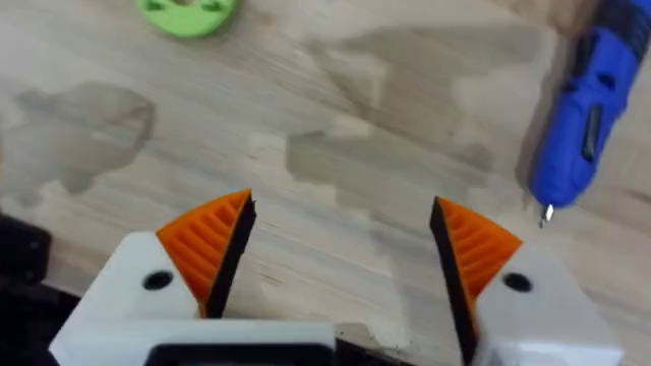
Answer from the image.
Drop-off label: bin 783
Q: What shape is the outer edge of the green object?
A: The part of its outer edge in view is rounded.
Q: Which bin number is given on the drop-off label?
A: Bin 783
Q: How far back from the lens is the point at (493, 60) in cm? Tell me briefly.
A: It's about 33.5 centimetres away.
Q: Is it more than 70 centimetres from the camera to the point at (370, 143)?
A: No
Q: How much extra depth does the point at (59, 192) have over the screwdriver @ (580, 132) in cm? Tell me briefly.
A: Around 9.1 centimetres, I think.
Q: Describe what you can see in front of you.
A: I'm looking at a light wooden surface with shadows across it, with my two white and orange gripper fingers in the foreground. A blue tool with a metal tip lies on the right, and part of a bright green object shows at the top edge. Something black is partly visible at the left edge.
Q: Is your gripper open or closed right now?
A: My gripper is open, with a gap between its two fingers.
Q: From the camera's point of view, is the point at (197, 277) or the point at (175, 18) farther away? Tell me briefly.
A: Looks like the point at (175, 18).
